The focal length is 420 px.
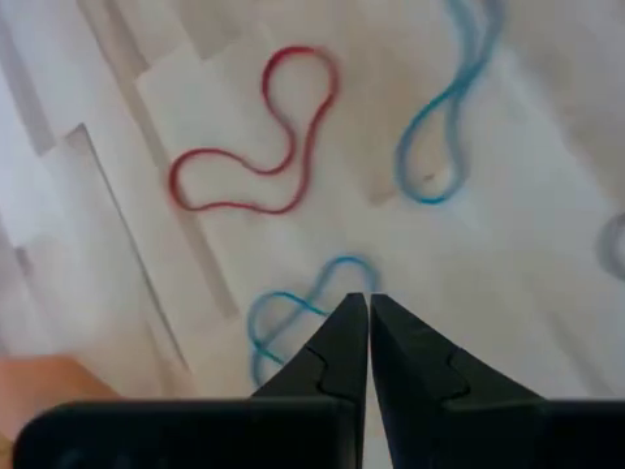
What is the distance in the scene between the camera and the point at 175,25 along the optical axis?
24.9 cm

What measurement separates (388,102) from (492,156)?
0.056 m

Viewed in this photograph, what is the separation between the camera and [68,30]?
0.277m

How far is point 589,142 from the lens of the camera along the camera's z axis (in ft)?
0.574

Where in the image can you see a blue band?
(298, 309)

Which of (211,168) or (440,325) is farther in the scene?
(211,168)

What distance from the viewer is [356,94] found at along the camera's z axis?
211mm

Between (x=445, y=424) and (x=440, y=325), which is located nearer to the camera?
(x=445, y=424)

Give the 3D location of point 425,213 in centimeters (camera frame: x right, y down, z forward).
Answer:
(5.3, -1.0, 19.6)

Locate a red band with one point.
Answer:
(309, 142)

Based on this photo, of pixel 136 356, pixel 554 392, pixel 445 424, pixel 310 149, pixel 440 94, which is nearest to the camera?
pixel 445 424

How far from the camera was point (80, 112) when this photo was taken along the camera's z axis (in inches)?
10.63

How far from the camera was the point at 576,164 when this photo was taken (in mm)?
176

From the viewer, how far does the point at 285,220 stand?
0.721 feet

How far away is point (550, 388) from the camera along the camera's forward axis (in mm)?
175

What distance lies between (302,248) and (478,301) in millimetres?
88

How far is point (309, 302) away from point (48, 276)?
0.575 feet

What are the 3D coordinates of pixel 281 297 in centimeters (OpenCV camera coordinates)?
(-1.6, 3.3, 21.8)

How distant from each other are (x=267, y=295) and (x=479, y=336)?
10.5cm
